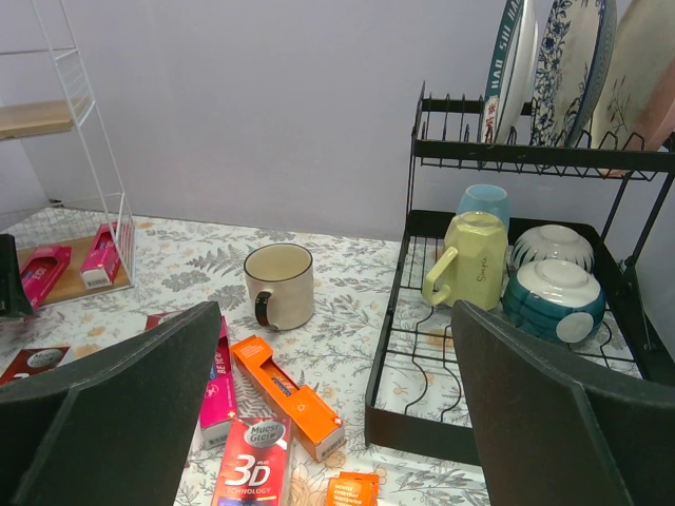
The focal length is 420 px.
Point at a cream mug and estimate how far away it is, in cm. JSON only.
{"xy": [277, 269], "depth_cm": 56.1}
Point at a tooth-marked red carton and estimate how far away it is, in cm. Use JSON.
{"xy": [254, 477], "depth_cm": 34.5}
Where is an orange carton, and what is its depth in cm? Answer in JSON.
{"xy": [317, 424], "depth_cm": 39.0}
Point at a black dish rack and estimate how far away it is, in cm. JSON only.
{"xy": [427, 436], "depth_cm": 35.9}
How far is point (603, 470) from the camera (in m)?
0.064
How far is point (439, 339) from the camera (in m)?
0.516
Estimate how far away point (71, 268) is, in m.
0.671
